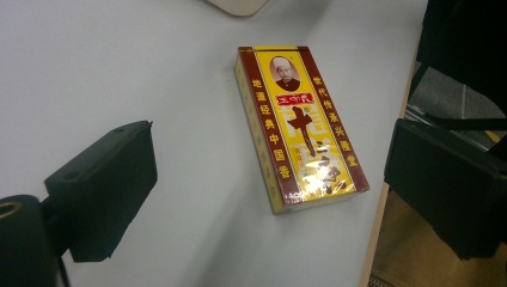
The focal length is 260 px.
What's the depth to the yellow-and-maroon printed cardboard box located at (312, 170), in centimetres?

16.0

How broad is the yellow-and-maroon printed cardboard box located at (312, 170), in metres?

0.063

